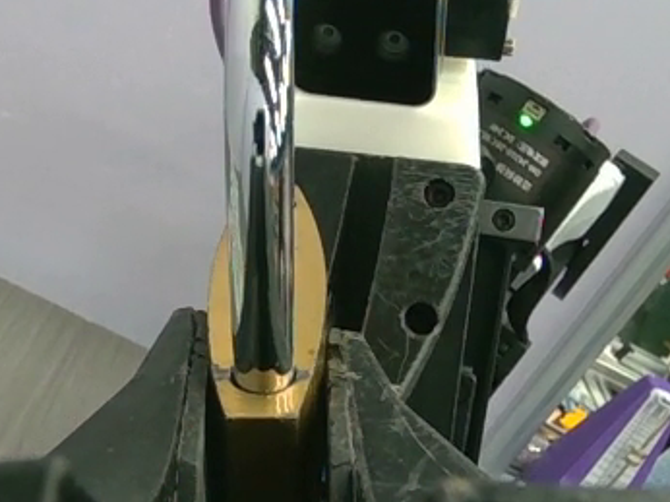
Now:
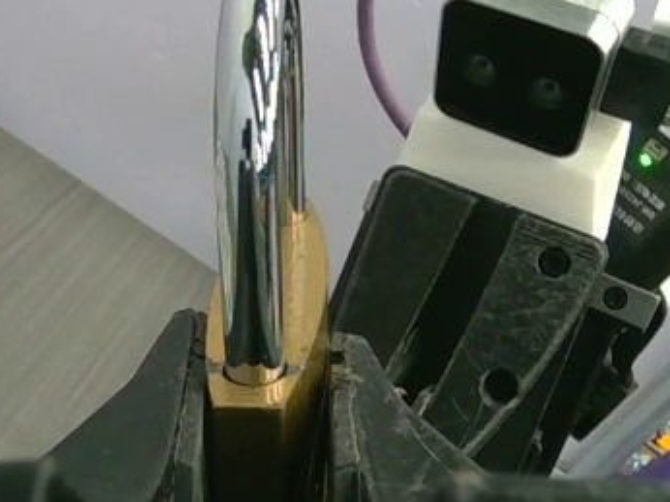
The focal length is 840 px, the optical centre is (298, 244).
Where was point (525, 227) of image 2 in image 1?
moved
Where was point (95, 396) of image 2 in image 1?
out of view
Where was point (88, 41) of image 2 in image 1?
out of view
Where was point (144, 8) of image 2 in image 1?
out of view
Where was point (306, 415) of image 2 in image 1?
on the gripper
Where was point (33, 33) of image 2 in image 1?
out of view
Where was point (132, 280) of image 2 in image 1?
out of view
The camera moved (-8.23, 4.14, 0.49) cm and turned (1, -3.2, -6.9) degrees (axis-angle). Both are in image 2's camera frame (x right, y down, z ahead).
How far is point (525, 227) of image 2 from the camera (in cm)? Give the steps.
In image 1: it moved, so can't triangulate
Depth by eye ≈ 19.9 cm
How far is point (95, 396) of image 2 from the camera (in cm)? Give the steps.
In image 1: out of view, so can't triangulate
Depth by eye ≈ 57.7 cm
